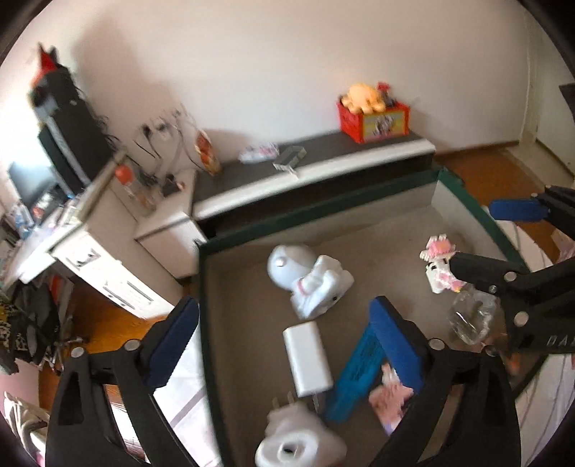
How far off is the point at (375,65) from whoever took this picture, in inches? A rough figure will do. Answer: 32 inches
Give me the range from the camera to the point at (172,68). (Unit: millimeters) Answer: 659 millimeters
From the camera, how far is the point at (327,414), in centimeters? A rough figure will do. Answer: 12 centimeters
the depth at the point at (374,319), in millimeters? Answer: 96 millimeters
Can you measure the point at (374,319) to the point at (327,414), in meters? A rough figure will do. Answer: 0.09 meters
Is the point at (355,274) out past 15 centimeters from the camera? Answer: yes
